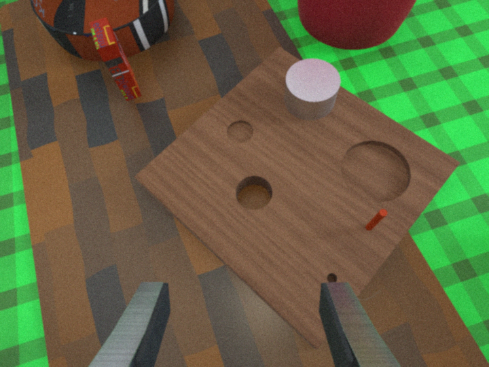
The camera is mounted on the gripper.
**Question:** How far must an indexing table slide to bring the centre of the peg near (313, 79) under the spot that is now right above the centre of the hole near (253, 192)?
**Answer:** 89 millimeters

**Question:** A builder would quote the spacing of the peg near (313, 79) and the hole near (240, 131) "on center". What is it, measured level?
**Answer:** 60 millimeters

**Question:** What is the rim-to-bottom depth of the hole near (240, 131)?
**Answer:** 3 millimeters

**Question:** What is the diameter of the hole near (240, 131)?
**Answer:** 20 millimeters

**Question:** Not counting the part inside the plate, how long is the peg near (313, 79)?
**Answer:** 23 millimeters

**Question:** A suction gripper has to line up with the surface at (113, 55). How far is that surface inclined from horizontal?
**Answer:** 90°

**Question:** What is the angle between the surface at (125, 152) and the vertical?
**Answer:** 90°

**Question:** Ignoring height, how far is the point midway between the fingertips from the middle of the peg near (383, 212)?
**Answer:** 93 millimeters

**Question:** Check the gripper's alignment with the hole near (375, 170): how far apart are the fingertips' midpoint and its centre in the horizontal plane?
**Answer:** 127 millimeters

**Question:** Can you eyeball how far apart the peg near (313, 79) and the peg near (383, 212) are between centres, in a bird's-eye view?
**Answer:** 108 millimeters

